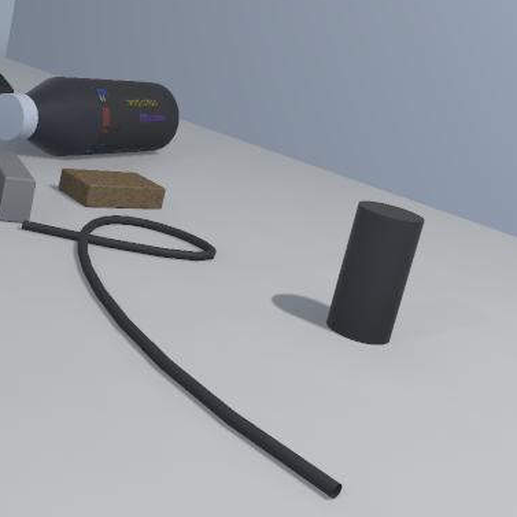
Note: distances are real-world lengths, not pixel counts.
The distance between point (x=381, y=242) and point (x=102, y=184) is 0.182 meters.
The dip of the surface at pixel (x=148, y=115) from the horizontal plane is 74°.
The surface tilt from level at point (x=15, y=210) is 90°.
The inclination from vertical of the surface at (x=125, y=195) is 1°.
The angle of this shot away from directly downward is 74°.
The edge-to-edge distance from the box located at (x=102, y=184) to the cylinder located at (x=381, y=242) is 0.153 meters.
